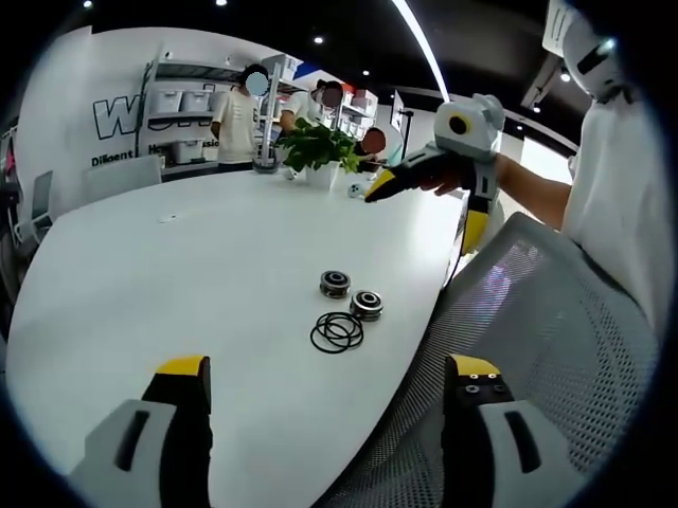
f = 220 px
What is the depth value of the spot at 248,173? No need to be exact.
About 116 centimetres.
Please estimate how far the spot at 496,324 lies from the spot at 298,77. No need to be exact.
About 410 centimetres.
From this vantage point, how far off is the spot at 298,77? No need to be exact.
About 280 centimetres.
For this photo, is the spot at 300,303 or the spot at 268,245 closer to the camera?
The spot at 300,303.
